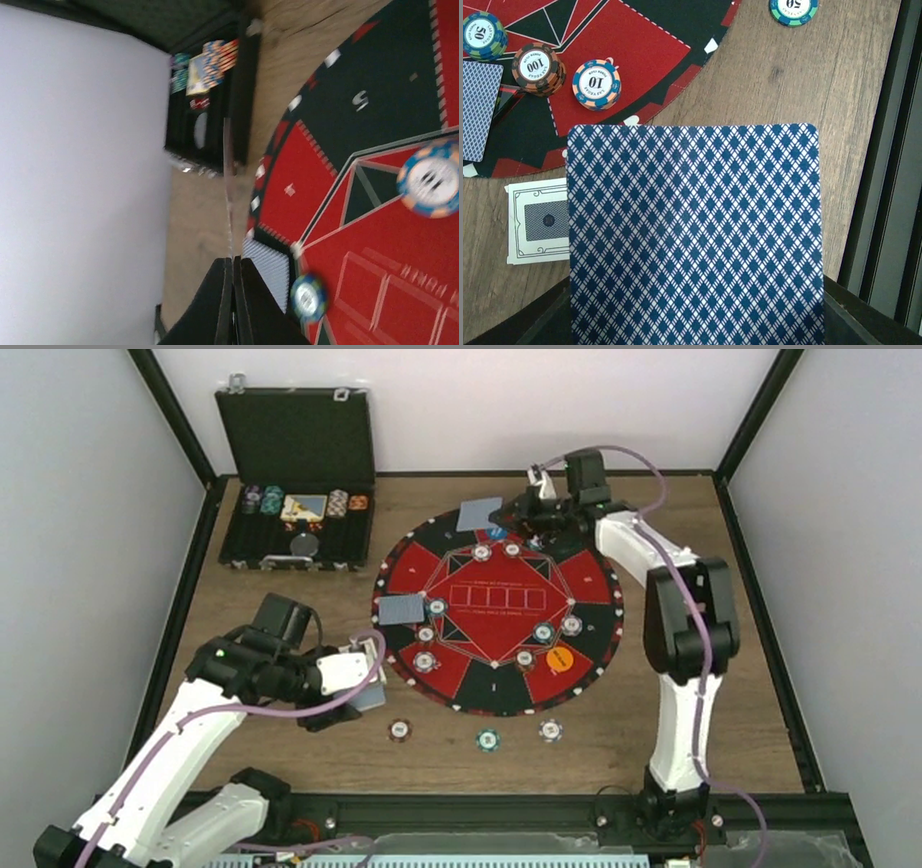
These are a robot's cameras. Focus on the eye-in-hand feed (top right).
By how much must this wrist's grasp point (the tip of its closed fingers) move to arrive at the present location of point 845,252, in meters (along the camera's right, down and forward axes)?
(0.122, 0.028, 0.132)

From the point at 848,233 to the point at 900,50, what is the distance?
0.159 m

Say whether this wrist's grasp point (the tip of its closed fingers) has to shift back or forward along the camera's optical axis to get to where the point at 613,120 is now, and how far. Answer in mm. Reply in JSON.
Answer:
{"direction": "forward", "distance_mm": 146}

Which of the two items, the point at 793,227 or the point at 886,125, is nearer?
the point at 793,227

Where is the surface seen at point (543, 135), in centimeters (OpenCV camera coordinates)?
(-13.4, -3.4, 24.4)

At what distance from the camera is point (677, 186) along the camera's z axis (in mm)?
68

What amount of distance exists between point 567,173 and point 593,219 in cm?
1.2

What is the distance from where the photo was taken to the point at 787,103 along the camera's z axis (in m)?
0.236

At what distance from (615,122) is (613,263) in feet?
0.635

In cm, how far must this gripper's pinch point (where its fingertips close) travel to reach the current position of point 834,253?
17.2

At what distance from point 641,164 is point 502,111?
0.783 ft

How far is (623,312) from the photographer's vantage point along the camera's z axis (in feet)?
0.218

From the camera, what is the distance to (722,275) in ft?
0.217

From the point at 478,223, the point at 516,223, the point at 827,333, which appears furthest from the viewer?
the point at 478,223

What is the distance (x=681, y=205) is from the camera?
0.067 meters

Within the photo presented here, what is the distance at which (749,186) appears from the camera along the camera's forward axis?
6.8 cm

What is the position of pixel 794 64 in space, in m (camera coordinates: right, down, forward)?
(0.085, -0.094, 0.239)

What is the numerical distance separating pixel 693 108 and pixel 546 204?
14.2 cm

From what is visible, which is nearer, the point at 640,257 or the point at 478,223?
the point at 640,257

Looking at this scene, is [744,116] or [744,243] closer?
[744,243]

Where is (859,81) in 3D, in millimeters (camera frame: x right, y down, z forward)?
(138, -79, 234)

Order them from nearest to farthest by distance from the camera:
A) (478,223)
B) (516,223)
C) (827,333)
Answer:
1. (827,333)
2. (516,223)
3. (478,223)

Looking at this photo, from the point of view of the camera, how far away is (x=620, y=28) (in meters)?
0.248

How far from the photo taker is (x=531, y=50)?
0.764 feet

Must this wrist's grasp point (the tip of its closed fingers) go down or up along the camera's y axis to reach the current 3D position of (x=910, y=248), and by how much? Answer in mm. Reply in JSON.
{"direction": "down", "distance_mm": 24}

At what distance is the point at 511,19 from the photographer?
25.6 centimetres

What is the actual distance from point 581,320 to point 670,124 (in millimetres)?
191
